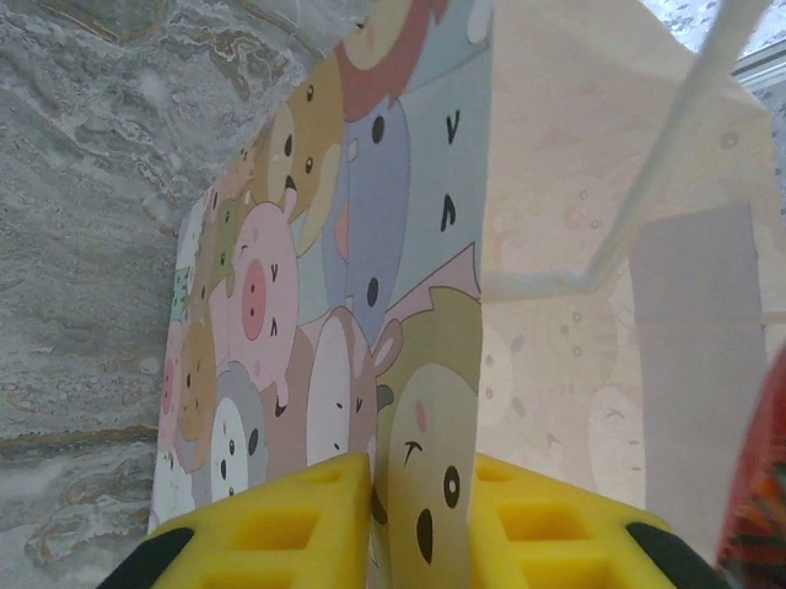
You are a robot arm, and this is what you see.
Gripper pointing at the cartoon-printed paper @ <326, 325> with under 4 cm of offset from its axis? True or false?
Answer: True.
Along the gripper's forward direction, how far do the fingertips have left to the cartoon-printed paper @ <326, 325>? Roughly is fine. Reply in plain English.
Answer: 3 cm along the approach axis.
